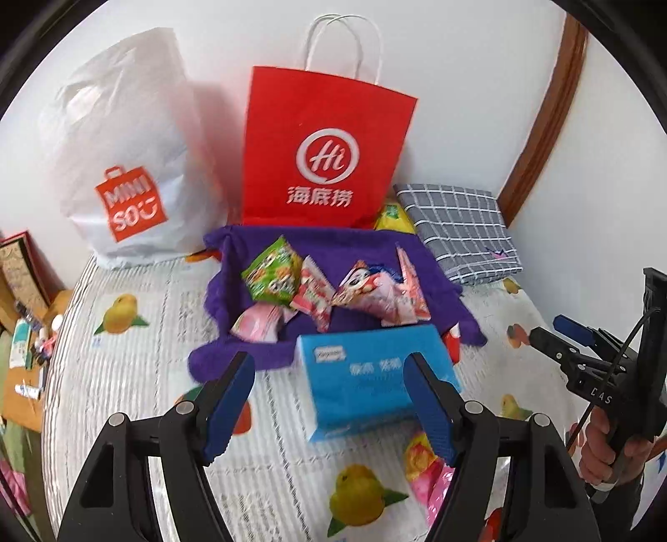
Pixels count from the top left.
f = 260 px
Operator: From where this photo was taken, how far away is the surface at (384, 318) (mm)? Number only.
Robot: 312
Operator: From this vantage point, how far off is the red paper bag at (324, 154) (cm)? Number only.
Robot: 30.8
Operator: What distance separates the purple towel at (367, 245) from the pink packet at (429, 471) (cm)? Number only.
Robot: 34.7
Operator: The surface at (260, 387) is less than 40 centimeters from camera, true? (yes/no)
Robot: Yes.
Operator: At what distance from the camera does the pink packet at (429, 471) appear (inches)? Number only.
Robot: 6.5
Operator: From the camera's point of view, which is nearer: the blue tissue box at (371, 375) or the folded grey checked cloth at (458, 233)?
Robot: blue tissue box
